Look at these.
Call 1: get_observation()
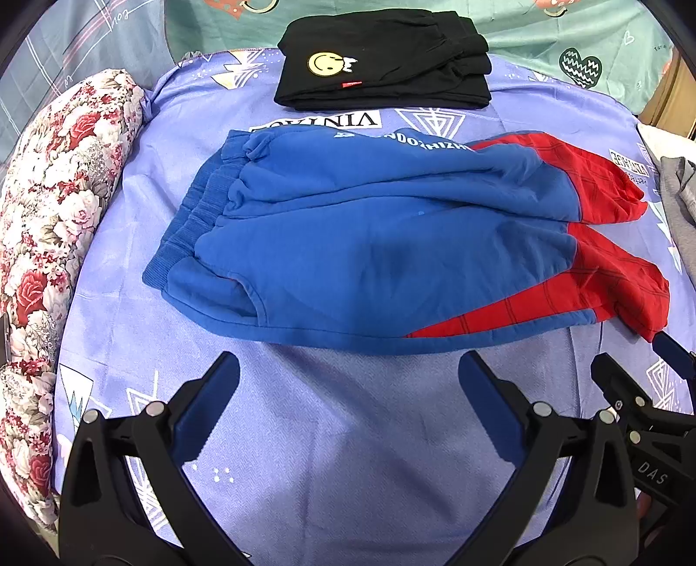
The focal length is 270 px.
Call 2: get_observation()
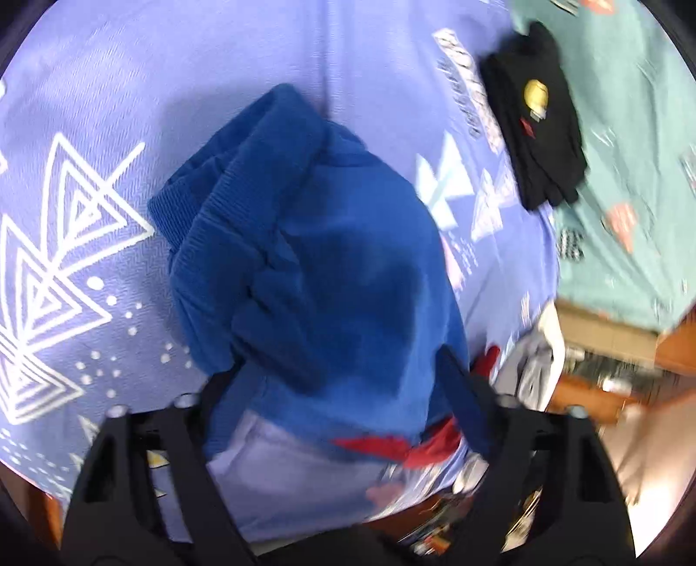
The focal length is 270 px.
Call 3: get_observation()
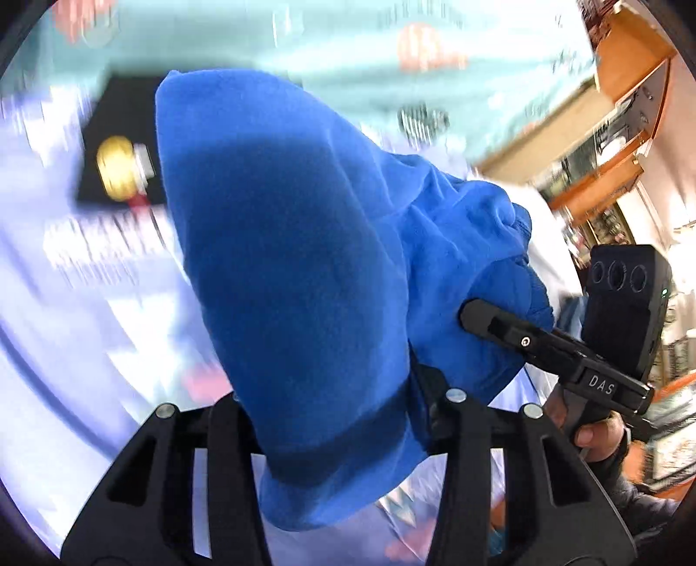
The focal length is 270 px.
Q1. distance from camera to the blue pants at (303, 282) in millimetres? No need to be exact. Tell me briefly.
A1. Estimated at 69 mm.

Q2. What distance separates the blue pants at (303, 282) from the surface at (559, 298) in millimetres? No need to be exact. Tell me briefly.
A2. About 725 mm.

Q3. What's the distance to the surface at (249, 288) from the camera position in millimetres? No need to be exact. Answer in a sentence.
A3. The surface at (249, 288) sits about 65 mm away.

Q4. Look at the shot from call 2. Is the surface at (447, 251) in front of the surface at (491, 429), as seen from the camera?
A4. no

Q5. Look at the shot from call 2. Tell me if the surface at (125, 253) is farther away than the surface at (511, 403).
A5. yes

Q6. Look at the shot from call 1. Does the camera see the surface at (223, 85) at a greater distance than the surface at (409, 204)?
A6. yes

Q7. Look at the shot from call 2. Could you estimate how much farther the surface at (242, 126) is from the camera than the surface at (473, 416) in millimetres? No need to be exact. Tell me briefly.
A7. Estimated 44 mm.

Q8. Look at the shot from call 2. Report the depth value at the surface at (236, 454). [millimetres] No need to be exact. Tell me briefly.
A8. Roughly 159 mm from the viewpoint.

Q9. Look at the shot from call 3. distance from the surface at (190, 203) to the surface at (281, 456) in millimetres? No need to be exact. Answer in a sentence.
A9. I get 77 mm.

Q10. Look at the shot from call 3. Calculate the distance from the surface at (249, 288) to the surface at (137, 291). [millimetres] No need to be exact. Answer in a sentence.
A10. I get 254 mm.

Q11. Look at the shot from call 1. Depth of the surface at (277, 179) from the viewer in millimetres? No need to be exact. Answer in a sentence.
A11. It's 241 mm away.

